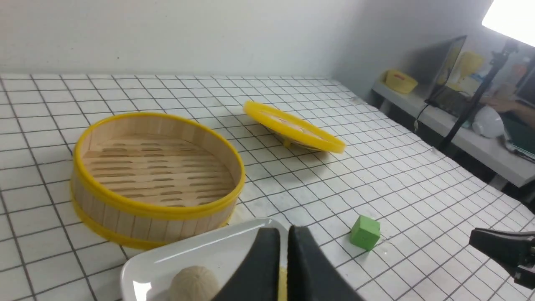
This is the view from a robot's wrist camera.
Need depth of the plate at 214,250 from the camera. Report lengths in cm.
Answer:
47.0 centimetres.
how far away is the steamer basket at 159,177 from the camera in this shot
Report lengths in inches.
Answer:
19.8 inches.
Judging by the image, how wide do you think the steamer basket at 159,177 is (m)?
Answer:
0.195 metres.
